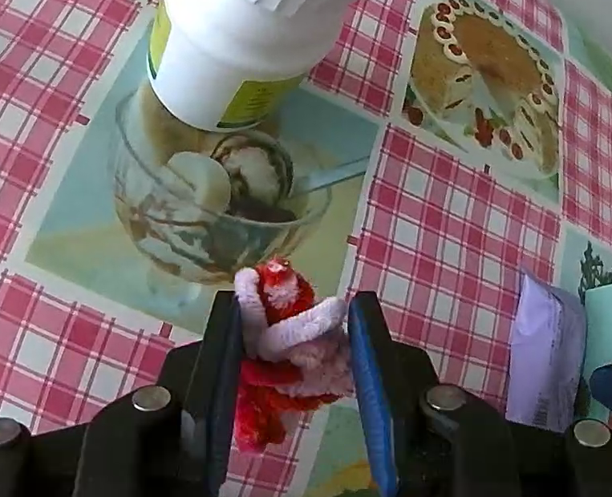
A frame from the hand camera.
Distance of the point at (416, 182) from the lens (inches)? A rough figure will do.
roughly 9 inches
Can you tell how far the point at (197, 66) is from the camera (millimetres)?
roughly 139 millimetres
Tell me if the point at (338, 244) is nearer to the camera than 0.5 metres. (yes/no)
yes
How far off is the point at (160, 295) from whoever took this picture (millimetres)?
roughly 168 millimetres
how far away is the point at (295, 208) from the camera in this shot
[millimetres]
roughly 196 millimetres
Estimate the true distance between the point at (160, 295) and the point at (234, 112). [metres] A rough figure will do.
roughly 0.07 metres
